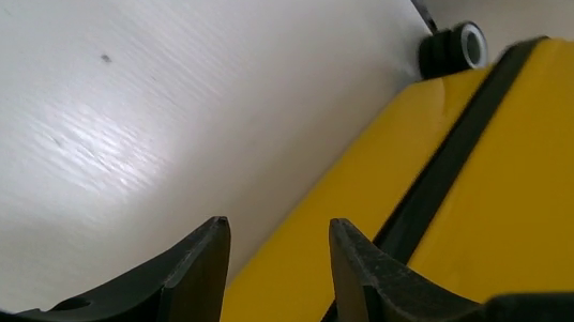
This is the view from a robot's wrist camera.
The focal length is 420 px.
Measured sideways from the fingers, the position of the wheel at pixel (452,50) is 15 centimeters to the right.
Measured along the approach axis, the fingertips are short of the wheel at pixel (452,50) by 25 centimeters.
